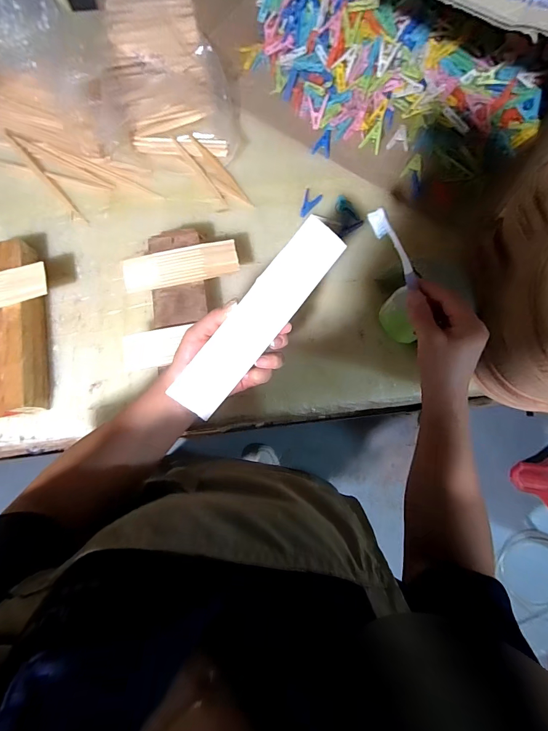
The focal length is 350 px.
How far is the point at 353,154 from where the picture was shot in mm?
666

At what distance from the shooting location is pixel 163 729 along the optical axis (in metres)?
0.163

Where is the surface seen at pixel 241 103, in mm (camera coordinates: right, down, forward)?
(-62, -506, 684)

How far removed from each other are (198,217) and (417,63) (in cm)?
48.6

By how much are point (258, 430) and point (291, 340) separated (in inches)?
31.35

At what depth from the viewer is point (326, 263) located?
0.381 m

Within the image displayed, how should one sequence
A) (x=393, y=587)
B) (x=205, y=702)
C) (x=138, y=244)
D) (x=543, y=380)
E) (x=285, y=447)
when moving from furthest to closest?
(x=285, y=447) > (x=138, y=244) > (x=543, y=380) > (x=393, y=587) > (x=205, y=702)

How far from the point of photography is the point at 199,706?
173 mm

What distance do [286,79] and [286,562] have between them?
82.3 cm

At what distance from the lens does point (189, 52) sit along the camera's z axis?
622mm

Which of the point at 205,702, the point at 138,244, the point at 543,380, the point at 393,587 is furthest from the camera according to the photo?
the point at 138,244

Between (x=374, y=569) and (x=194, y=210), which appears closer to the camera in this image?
(x=374, y=569)

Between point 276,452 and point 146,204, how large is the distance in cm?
96.3

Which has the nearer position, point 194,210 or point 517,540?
point 194,210

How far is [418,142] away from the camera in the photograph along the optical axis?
0.663 metres

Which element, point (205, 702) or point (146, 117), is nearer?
point (205, 702)

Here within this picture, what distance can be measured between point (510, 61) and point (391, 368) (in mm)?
585

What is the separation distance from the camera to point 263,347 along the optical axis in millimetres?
376

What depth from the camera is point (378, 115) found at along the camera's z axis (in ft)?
2.177

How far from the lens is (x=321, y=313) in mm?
606

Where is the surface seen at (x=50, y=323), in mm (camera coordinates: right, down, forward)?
(-378, -71, 597)

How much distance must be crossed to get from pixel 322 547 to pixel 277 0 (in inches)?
34.70

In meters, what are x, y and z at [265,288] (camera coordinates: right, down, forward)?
(-0.009, -0.080, 0.368)
